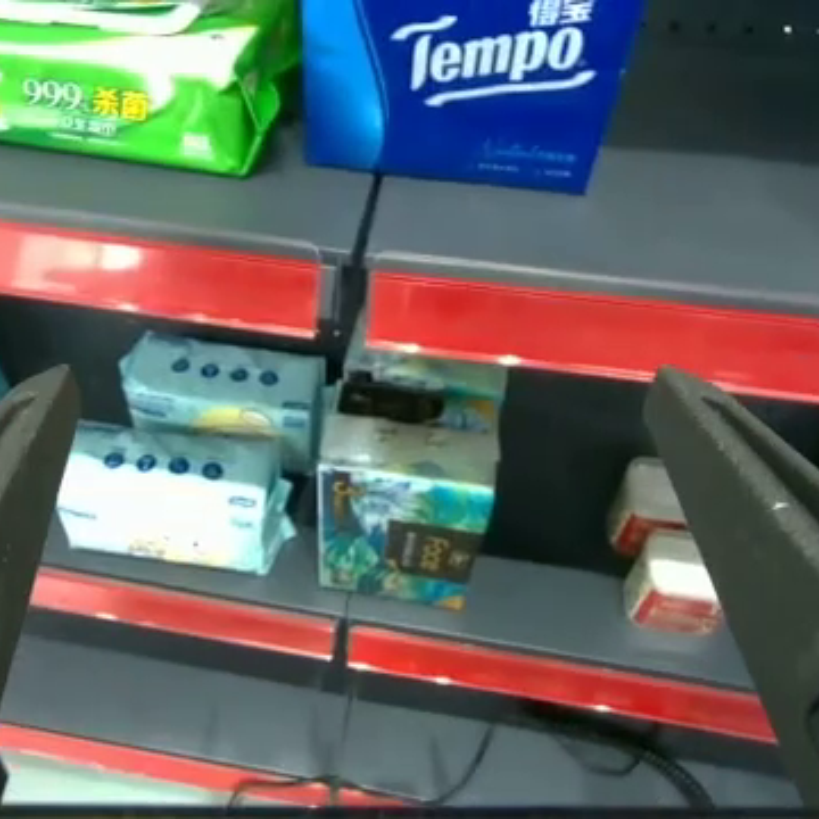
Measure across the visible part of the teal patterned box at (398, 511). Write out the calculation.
True size: about 12.8 cm
Edge pixels: (319, 500), (488, 524)
Size in pixels = sqrt((488 - 319)^2 + (524 - 500)^2) = 171 px
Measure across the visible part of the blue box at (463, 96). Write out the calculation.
True size: about 15.5 cm
Edge pixels: (305, 96), (617, 96)
Size in pixels = 617 - 305 = 312 px
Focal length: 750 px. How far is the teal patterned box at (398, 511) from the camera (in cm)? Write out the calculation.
Depth = focal length * true size / size in pixels = 750 * 12.8 / 171 = 56.1 cm
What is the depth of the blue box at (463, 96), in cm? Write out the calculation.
Depth = focal length * true size / size in pixels = 750 * 15.5 / 312 = 37.3 cm
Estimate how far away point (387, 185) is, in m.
0.415
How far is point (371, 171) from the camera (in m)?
0.423
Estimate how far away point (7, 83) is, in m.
0.408
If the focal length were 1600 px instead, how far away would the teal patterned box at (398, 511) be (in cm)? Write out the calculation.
Depth = focal length * true size / size in pixels = 1600 * 12.8 / 171 = 119.8 cm
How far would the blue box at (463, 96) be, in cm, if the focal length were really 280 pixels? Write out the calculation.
Depth = focal length * true size / size in pixels = 280 * 15.5 / 312 = 13.9 cm
